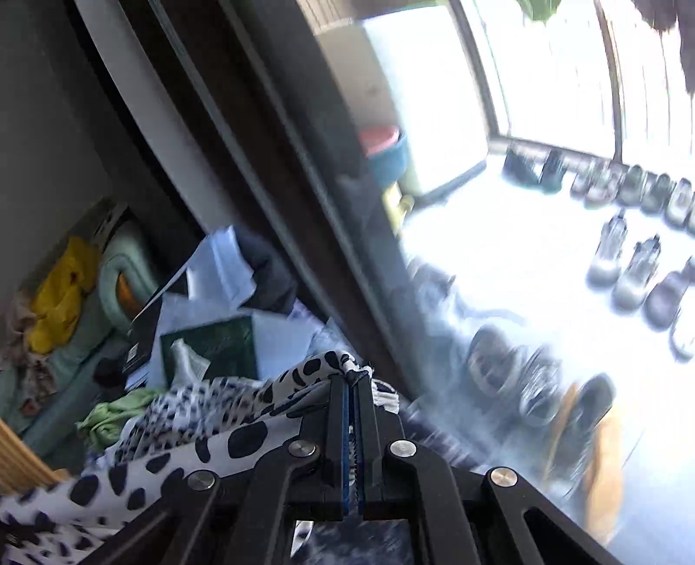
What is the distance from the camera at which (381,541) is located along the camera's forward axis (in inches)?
9.51

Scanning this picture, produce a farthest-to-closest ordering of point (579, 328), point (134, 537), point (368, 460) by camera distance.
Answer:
point (579, 328), point (368, 460), point (134, 537)

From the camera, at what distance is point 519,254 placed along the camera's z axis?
97.4cm

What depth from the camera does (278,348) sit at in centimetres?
48.8

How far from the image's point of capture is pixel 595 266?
2.537 ft

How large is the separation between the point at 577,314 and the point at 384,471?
0.905 m

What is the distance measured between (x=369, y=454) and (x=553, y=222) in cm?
125.1

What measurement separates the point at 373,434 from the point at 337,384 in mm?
25

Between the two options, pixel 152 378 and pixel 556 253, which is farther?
pixel 556 253

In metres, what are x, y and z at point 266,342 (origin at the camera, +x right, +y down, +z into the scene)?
(-0.137, 0.061, 0.492)

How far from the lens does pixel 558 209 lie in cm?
104.7

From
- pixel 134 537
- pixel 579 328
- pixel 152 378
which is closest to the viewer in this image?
pixel 134 537

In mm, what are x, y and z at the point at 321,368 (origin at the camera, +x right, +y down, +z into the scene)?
(-12, 24, 119)

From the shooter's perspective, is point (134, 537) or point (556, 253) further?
point (556, 253)

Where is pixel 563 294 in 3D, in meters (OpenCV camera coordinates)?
(0.611, -0.026, 0.793)

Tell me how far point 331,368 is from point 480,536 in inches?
3.06

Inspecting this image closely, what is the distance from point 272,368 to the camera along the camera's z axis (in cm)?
46.9

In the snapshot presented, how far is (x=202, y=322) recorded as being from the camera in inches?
19.45

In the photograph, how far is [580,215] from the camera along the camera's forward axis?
972 millimetres

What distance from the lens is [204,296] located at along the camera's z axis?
51.5 cm

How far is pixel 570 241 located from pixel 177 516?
47.25 inches

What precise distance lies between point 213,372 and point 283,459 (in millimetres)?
462

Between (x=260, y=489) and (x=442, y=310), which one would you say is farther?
(x=442, y=310)
